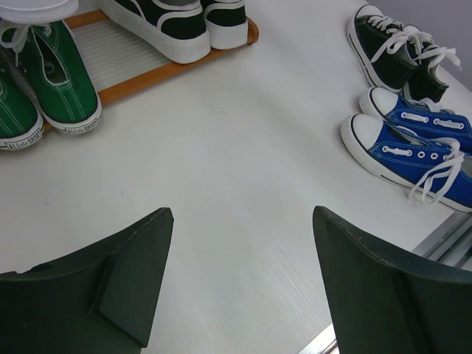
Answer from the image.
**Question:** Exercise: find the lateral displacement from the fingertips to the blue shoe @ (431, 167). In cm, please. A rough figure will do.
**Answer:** Right: 29 cm.

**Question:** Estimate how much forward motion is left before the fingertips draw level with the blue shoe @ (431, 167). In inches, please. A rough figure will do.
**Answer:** 8 in.

